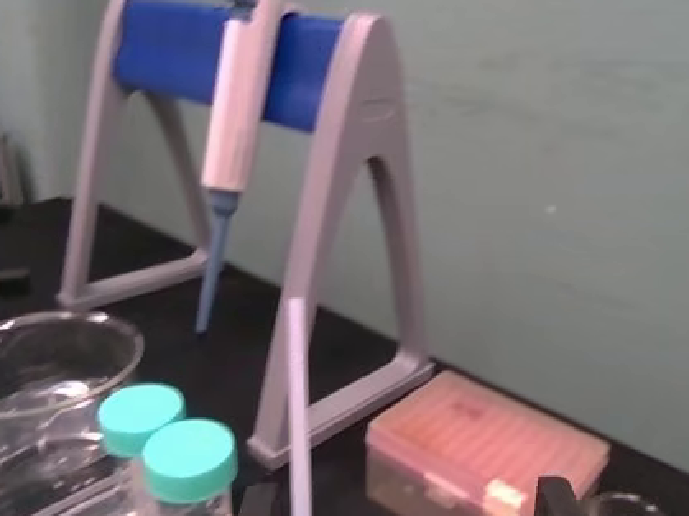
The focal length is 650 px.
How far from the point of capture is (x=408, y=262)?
1.488 feet

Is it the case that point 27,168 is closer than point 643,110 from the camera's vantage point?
No

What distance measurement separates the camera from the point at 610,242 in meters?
0.70

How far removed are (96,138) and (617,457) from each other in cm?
48.0

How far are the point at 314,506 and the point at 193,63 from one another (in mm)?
321

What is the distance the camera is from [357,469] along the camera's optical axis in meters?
0.42

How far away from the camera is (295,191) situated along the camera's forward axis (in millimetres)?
1003

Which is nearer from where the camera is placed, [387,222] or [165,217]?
[387,222]

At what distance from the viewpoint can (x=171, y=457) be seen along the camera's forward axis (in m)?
0.24

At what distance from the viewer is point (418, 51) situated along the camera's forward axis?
0.80 m

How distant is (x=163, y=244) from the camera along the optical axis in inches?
30.10

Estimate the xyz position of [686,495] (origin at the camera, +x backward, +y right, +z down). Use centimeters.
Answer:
(-39.9, 21.9, 15.2)

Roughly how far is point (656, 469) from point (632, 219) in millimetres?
325

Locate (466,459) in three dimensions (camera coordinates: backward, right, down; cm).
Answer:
(-35.5, 6.8, 11.2)

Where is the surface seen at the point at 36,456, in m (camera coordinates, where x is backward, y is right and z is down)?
(-0.284, -0.134, 0.086)

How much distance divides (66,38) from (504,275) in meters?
1.05

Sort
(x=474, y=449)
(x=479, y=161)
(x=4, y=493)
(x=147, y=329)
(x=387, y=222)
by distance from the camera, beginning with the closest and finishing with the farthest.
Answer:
(x=4, y=493)
(x=474, y=449)
(x=387, y=222)
(x=147, y=329)
(x=479, y=161)

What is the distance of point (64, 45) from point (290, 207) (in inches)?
27.34

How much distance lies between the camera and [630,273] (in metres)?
0.69

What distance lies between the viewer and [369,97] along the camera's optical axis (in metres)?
0.38

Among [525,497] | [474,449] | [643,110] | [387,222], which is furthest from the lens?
[643,110]

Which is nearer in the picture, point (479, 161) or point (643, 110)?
point (643, 110)

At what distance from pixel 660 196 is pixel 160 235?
56.2 centimetres
